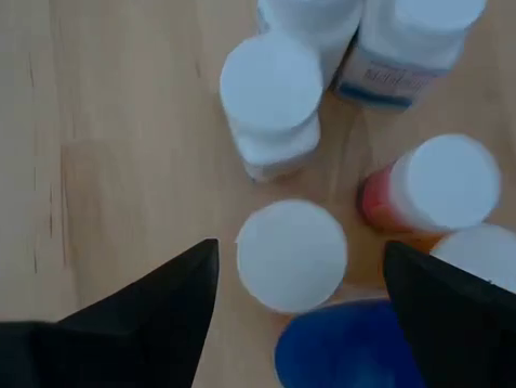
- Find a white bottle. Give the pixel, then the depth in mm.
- x=272, y=100, 131 mm
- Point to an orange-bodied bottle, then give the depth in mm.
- x=431, y=188, 136 mm
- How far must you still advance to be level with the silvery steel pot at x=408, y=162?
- There isn't a silvery steel pot in this view.
